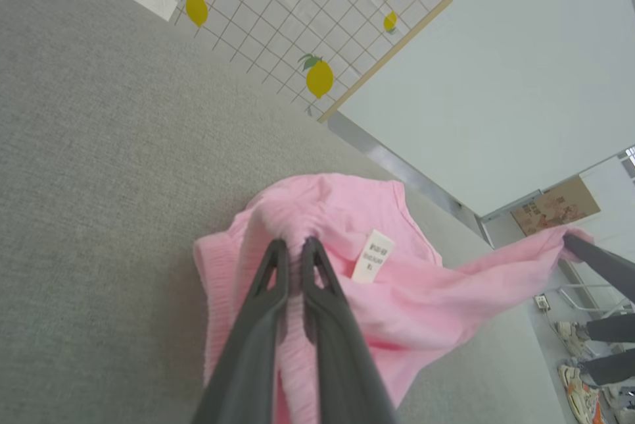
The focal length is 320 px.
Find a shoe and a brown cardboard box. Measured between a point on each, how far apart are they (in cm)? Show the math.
Shoe: at (584, 396), depth ≈ 153.5 cm
Brown cardboard box: at (566, 203), depth ≈ 233.3 cm
Gap in the image plane ≈ 119.3 cm
Depth gap = 233.3 - 153.5 = 79.8 cm
Distance = sqrt(gap in the image plane^2 + depth gap^2) = sqrt(119.3^2 + 79.8^2) = 143.5 cm
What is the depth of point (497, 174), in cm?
136.1
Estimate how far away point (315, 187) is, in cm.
28.7
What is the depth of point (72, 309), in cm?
14.2
